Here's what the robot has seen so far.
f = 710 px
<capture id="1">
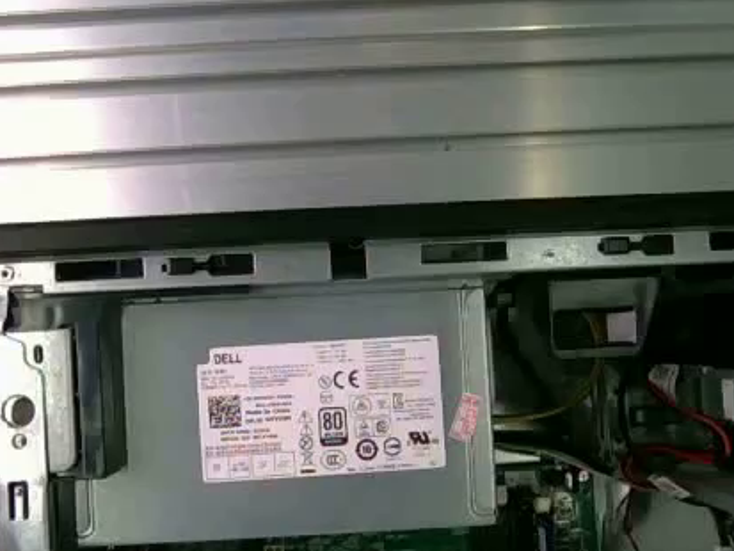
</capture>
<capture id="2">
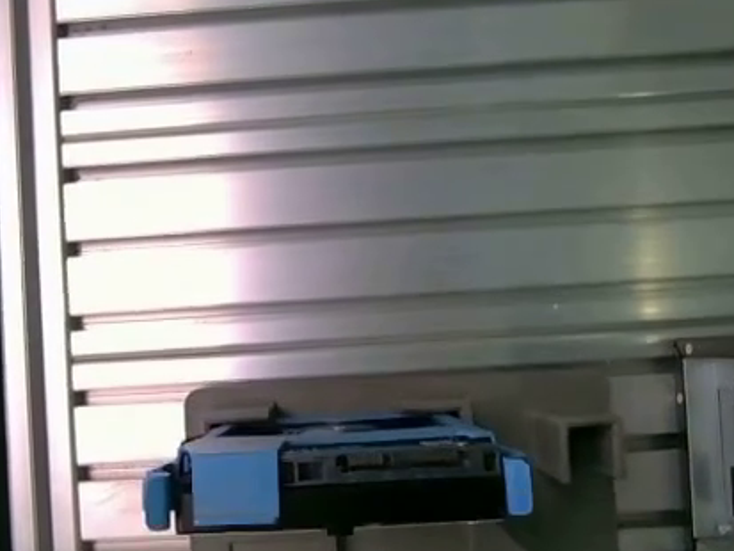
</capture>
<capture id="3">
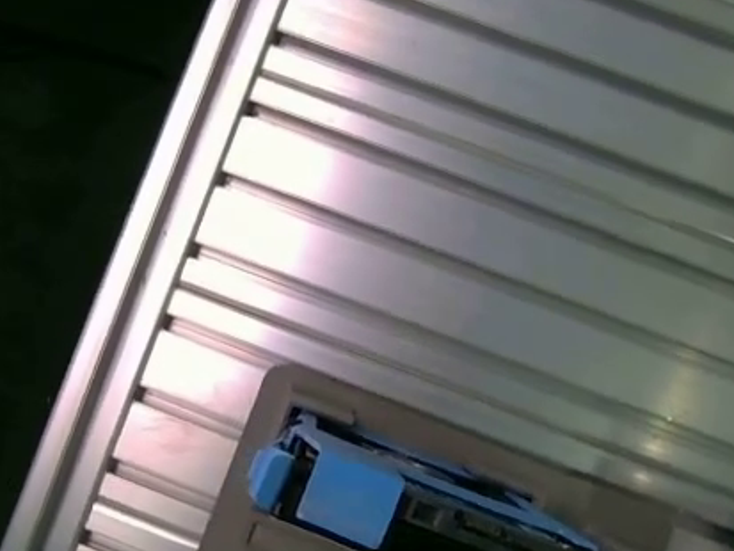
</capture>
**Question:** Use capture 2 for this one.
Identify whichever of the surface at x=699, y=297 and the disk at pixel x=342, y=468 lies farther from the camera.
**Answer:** the surface at x=699, y=297

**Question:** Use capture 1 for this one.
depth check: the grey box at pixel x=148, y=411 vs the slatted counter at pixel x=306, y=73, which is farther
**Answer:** the slatted counter

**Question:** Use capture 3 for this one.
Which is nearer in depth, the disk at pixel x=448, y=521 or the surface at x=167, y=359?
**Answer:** the disk at pixel x=448, y=521

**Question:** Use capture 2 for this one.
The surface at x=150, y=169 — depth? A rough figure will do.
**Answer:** about 0.37 m

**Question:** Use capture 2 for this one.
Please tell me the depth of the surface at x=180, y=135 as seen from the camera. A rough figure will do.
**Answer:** about 0.38 m

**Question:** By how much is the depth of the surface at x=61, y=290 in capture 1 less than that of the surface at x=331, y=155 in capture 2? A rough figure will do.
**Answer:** 0.17 m

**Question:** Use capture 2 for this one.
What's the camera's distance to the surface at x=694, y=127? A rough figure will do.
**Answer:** about 0.39 m

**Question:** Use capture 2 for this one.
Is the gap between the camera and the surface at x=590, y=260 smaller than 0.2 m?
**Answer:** no

